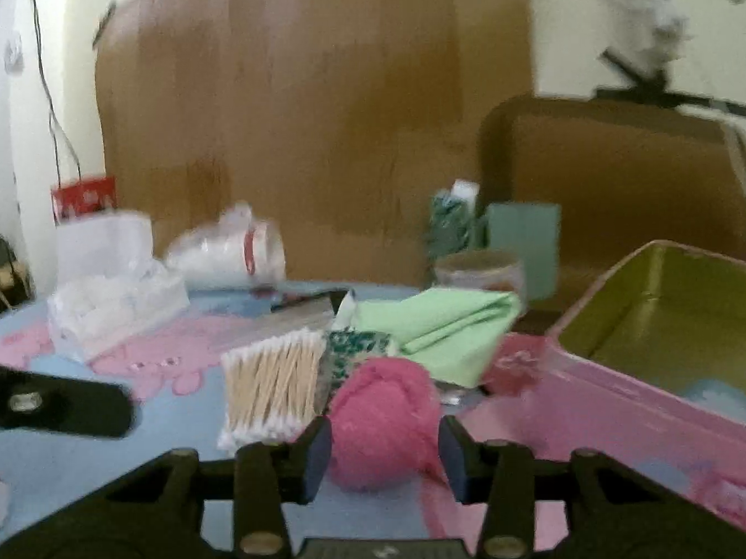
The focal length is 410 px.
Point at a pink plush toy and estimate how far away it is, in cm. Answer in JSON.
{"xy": [385, 412], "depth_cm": 16.9}
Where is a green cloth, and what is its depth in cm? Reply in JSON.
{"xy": [450, 330], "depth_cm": 26.0}
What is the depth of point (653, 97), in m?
0.354
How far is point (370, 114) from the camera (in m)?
0.465
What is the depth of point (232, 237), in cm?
47.8
